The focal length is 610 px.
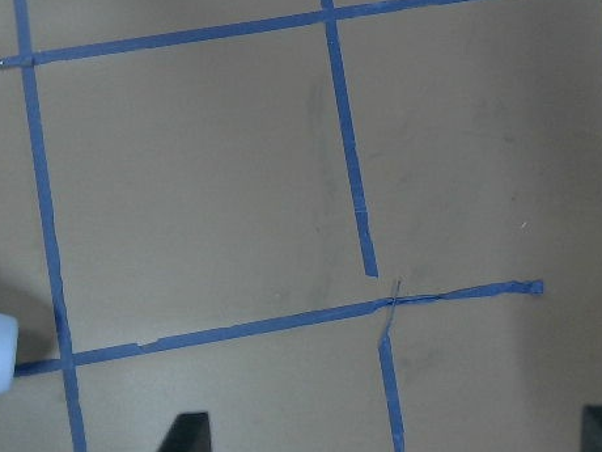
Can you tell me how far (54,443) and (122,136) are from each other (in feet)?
0.796

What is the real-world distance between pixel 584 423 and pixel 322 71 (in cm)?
39.3

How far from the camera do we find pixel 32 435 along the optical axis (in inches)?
19.23

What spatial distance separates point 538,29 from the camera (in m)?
0.488

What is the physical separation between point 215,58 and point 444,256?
24.4 cm

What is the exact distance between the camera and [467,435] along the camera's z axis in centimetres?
48.1

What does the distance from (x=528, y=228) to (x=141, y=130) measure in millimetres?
321

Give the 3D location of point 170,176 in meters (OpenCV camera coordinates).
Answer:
(-0.103, -0.040, 0.491)

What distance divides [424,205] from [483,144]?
0.229 feet

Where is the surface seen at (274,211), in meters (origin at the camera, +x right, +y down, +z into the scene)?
(-0.021, -0.012, 0.488)

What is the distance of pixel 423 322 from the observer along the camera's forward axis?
48.4 centimetres

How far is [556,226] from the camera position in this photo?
484mm

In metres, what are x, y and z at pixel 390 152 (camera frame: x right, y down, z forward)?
(0.073, -0.060, 0.488)

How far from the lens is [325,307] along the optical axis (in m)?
0.486

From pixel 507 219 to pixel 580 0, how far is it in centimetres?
19.6

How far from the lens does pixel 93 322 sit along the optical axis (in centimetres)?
49.0

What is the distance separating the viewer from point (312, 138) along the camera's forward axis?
0.489 meters

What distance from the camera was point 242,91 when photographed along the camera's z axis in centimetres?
49.1
